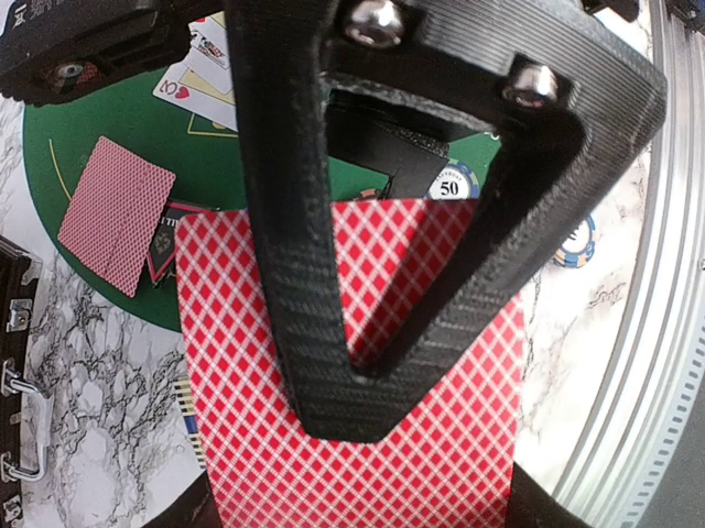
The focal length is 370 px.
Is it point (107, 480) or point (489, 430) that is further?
point (107, 480)

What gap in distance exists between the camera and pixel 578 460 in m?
0.232

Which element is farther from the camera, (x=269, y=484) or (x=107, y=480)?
(x=107, y=480)

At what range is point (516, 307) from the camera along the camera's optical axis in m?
0.061

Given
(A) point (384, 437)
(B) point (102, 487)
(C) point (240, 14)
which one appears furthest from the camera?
(B) point (102, 487)

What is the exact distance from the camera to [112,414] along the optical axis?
8.83 inches

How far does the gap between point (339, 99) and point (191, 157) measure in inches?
6.18

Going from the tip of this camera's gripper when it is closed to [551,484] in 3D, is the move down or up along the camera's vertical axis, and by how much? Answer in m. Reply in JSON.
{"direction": "down", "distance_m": 0.113}

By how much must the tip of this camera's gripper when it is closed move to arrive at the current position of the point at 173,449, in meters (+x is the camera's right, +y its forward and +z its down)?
(-0.135, 0.132, 0.076)

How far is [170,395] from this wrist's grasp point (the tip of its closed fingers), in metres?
0.191

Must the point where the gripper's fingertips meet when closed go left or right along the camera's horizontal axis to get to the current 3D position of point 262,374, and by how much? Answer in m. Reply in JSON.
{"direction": "left", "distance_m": 0.018}

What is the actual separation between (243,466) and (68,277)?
261 mm

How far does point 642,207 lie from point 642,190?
14 millimetres

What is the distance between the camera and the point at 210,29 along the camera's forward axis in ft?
0.759

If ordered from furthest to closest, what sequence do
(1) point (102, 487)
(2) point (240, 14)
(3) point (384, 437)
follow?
(1) point (102, 487) → (3) point (384, 437) → (2) point (240, 14)

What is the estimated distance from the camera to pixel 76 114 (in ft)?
0.746

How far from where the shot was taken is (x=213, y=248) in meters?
0.060

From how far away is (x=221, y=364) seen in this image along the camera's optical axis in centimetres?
6.1

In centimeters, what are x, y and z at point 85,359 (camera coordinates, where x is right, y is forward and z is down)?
(-20.9, 22.5, 6.7)

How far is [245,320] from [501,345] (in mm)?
45

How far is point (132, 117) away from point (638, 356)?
436 mm

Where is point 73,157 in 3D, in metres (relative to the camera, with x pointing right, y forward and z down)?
(-0.228, 0.226, -0.091)

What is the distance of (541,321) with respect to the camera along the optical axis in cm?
23.3

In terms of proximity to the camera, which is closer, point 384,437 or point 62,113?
point 384,437

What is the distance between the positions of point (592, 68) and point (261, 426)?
7.7 centimetres

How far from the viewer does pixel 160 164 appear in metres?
0.228

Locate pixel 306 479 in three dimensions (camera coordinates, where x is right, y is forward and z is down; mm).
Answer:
(-10, 63, 40)
